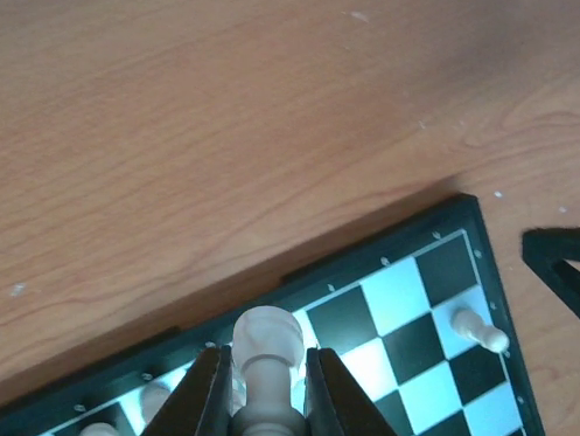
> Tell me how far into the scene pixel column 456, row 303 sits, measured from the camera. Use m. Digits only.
0.250
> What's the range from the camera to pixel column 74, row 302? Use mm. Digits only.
208
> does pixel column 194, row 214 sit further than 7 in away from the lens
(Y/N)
Y
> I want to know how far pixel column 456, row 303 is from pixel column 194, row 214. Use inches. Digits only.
5.8
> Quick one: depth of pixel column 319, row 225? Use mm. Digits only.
238
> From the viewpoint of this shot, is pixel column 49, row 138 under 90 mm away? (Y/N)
N
